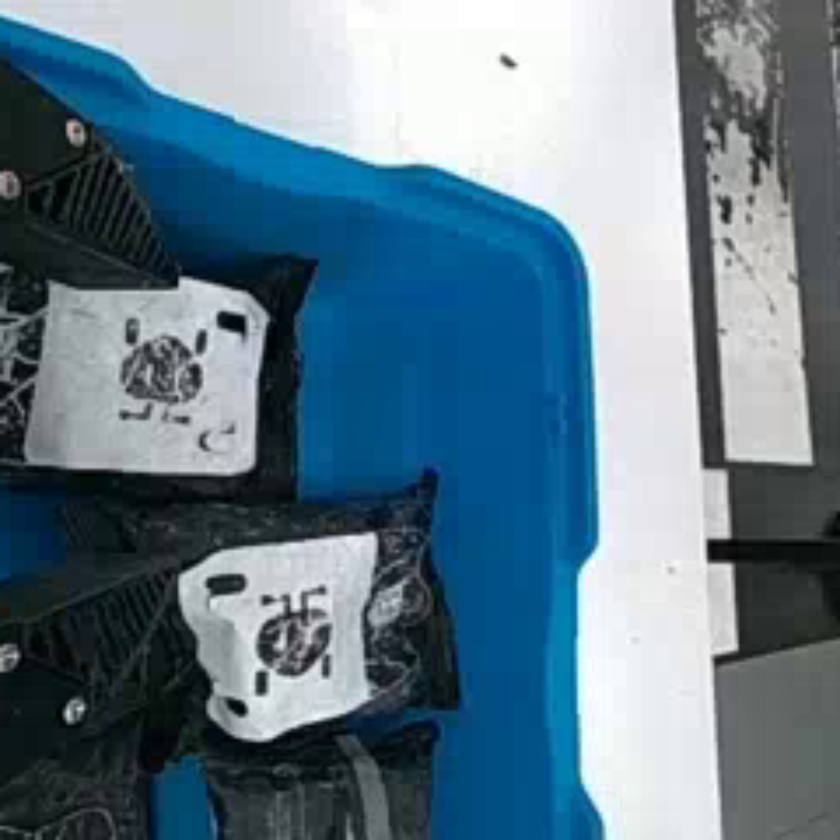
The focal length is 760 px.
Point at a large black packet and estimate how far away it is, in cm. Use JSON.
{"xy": [309, 621], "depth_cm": 22.3}
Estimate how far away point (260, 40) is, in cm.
29.5
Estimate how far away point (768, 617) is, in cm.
179.0
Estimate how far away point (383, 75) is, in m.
0.329
